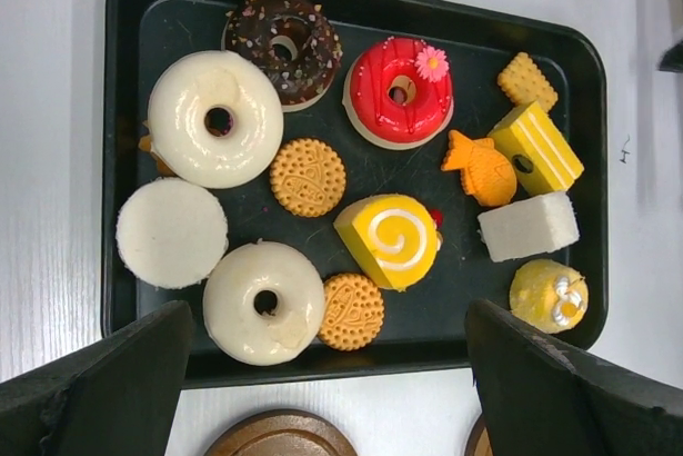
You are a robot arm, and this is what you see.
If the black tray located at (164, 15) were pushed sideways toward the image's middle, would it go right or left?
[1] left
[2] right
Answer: 2
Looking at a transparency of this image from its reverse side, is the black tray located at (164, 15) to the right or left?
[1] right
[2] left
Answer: 1
